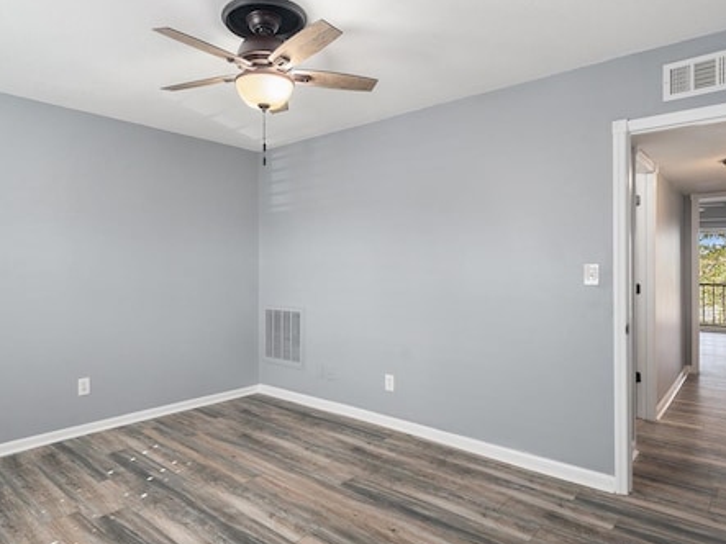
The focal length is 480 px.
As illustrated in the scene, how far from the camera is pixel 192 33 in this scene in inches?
92.9

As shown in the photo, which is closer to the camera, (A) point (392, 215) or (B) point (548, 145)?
(B) point (548, 145)

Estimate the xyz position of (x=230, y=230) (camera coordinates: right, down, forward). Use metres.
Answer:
(-1.31, -0.41, 4.59)

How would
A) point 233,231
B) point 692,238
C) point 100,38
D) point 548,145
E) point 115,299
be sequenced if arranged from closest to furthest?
1. point 100,38
2. point 548,145
3. point 115,299
4. point 233,231
5. point 692,238

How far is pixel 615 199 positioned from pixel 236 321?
337 cm

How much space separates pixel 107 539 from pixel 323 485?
1162 mm

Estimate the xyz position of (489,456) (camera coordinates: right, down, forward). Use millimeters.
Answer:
(840, 1240, 3332)

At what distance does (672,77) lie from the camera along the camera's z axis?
266cm

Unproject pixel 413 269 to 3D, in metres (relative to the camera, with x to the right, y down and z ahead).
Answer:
(0.38, -0.02, 3.73)

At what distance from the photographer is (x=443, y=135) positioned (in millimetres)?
3566

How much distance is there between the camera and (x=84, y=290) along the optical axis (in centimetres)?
355

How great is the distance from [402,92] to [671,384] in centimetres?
408

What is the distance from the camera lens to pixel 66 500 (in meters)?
2.58

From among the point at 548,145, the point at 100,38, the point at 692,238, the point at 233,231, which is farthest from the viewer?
the point at 692,238

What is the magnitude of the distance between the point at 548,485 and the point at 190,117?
3.59 meters

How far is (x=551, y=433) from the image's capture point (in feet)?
10.2

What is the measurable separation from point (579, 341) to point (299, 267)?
2495 millimetres

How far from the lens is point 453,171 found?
353 centimetres

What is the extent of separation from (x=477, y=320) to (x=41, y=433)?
3.22m

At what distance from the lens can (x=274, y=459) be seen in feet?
10.5

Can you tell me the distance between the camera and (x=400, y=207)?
12.5ft

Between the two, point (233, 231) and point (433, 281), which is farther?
point (233, 231)
